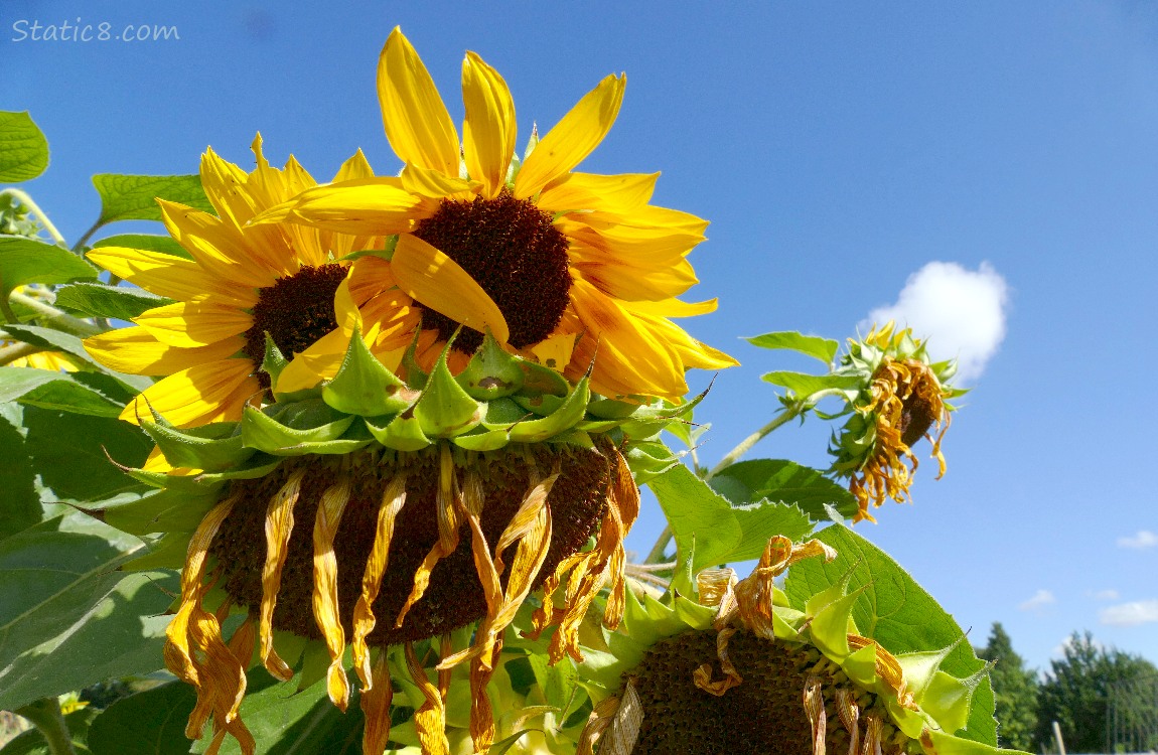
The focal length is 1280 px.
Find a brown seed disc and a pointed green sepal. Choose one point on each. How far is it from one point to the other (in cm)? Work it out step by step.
Brown seed disc: pixel (408, 531), depth ≈ 47.5 cm
Pointed green sepal: pixel (161, 512), depth ≈ 48.6 cm
Difference in the image plane ≈ 9.5 cm
Depth difference = 48.6 - 47.5 = 1.1 cm
Distance = √(difference in the image plane² + depth difference²) = √(9.5² + 1.1²) = 9.6 cm
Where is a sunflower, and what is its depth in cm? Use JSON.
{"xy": [514, 244], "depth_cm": 51.1}
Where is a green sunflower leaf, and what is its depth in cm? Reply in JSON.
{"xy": [894, 614], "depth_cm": 59.3}
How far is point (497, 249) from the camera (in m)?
0.504
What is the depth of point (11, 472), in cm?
69.0
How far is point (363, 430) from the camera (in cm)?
46.0
